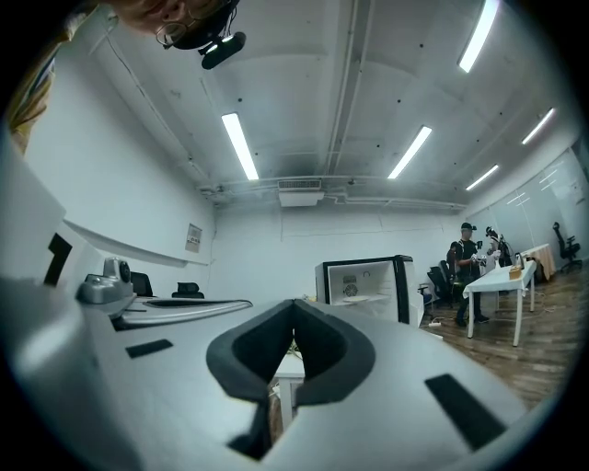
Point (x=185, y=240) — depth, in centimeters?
217.0 cm
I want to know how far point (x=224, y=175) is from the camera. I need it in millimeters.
2564 mm
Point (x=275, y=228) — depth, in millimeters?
3103 mm
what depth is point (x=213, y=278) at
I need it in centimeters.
276.5 cm
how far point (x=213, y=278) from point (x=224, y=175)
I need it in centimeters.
224.3 cm
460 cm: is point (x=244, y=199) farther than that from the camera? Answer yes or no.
no
